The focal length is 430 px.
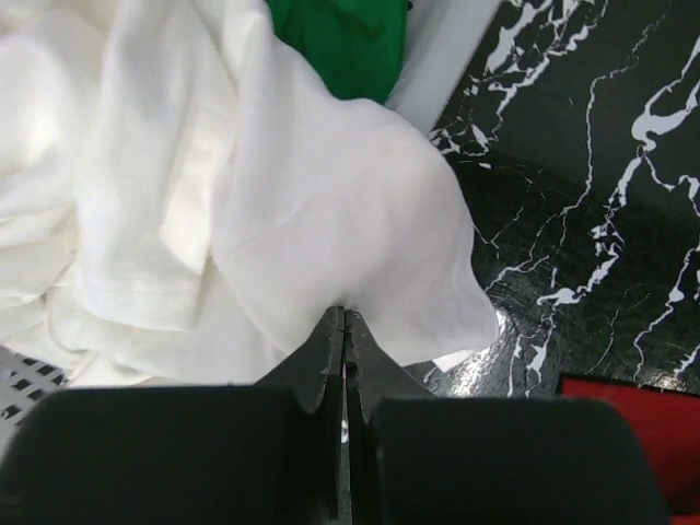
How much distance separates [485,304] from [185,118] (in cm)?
14.8

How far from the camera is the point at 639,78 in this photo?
21.8 centimetres

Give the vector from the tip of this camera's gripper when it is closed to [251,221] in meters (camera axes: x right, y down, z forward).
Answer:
(-0.034, -0.035, 0.004)

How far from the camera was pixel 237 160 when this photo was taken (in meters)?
0.160

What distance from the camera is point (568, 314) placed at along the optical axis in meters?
0.240

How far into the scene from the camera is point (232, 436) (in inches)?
1.54

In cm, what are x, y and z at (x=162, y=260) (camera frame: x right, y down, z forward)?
(-7.5, -0.2, 16.9)

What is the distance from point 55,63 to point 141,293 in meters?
0.085

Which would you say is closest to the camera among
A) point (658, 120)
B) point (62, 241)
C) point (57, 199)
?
point (57, 199)

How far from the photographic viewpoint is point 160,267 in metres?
0.169

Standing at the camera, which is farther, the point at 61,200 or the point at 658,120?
the point at 658,120

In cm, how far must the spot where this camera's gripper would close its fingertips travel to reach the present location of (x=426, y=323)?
3.4

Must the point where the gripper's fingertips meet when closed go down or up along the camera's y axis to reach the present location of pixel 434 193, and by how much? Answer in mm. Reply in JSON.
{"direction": "up", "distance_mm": 45}

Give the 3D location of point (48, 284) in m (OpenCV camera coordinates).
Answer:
(-0.145, 0.009, 0.202)

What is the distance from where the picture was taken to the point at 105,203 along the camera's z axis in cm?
15.6

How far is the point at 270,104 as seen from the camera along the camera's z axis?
163 millimetres

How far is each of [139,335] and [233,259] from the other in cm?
6.8

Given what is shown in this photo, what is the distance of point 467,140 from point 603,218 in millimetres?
85

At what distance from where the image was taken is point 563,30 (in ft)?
0.728

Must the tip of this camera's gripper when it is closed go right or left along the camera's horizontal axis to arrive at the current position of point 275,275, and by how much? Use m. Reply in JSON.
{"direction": "left", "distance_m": 0.025}

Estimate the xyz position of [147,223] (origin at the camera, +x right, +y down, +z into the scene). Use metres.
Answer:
(-0.079, -0.017, 0.164)

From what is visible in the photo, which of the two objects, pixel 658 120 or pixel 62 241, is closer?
pixel 62 241

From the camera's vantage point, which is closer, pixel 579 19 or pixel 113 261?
pixel 113 261

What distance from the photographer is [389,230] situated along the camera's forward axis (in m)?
0.147

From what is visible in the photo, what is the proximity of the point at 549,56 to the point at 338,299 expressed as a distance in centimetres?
18.3

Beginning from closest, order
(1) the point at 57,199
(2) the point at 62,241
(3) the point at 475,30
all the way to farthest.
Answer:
(3) the point at 475,30, (1) the point at 57,199, (2) the point at 62,241

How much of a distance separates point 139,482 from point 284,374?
59mm
